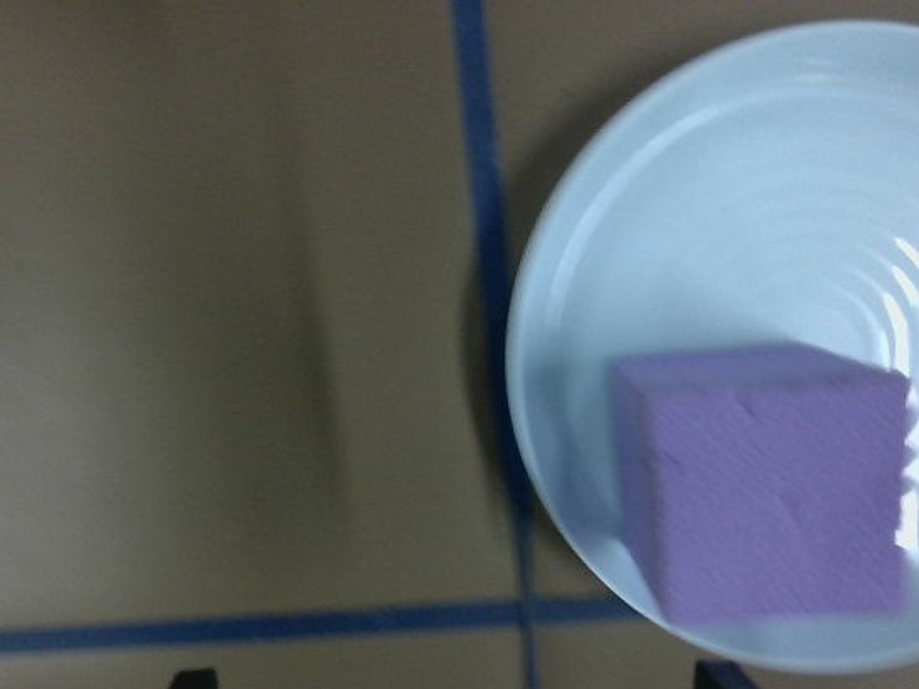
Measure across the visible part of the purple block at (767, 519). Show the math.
Physical size ≈ 8.6 cm
Edge pixels: (757, 348), (774, 615)
Size in the image = √((774 - 757)² + (615 - 348)²) = 268 px
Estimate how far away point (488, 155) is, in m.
0.259
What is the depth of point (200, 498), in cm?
28.5
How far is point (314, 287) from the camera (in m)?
0.268
